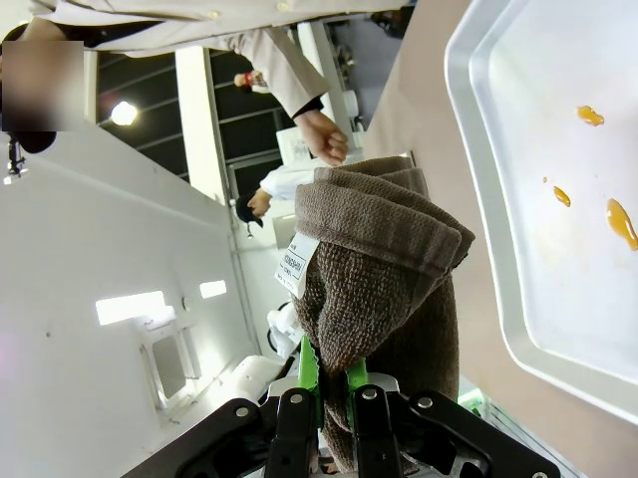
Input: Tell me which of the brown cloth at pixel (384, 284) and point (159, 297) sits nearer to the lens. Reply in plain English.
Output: Of point (159, 297) and the brown cloth at pixel (384, 284), the one nearer the lens is the brown cloth at pixel (384, 284).
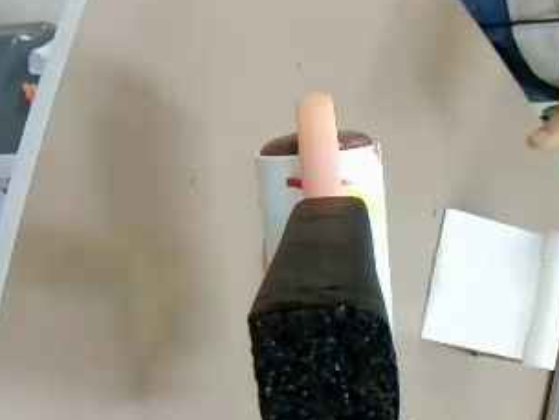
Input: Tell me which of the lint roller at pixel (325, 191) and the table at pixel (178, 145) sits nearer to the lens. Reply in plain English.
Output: Of the table at pixel (178, 145) and the lint roller at pixel (325, 191), the one nearer the lens is the lint roller.
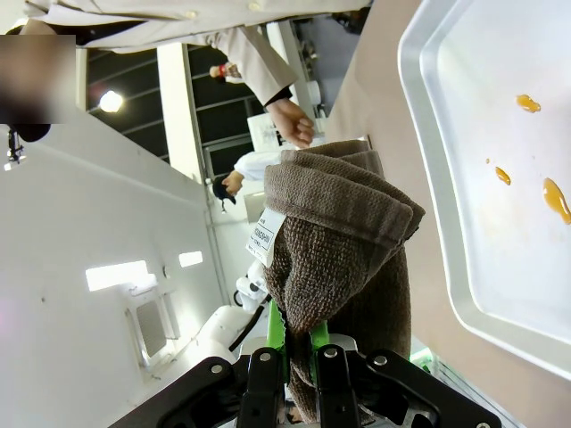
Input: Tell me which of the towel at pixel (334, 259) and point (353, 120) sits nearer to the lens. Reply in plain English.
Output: Of point (353, 120) and the towel at pixel (334, 259), the one nearer the lens is the towel at pixel (334, 259).
